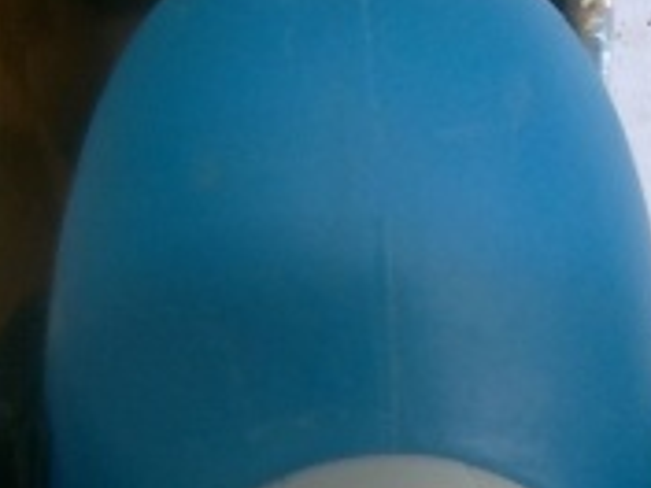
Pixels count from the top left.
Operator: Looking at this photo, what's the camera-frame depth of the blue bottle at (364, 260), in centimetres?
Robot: around 6.9 centimetres
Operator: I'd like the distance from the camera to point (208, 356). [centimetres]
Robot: around 6.7 centimetres
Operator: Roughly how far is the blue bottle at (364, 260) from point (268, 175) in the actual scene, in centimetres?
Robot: around 1.1 centimetres
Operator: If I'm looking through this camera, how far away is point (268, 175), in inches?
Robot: around 2.8 inches
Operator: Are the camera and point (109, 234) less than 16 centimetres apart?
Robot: yes
